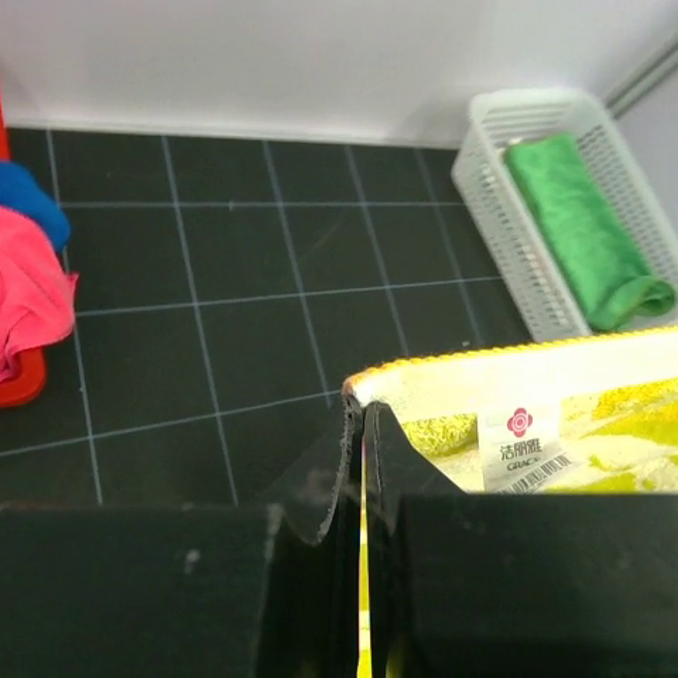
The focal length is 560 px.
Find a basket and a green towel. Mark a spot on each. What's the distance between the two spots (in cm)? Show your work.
Basket: pixel (507, 116), depth: about 70.1 cm
Green towel: pixel (615, 286), depth: about 74.2 cm
Difference across the image: about 26.1 cm
Depth difference = 74.2 - 70.1 = 4.1 cm
Straight-line distance = sqrt(difference across the image^2 + depth difference^2) = sqrt(26.1^2 + 4.1^2) = 26.4 cm
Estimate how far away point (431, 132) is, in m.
0.74
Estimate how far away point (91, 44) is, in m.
0.47
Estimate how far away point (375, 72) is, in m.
0.60
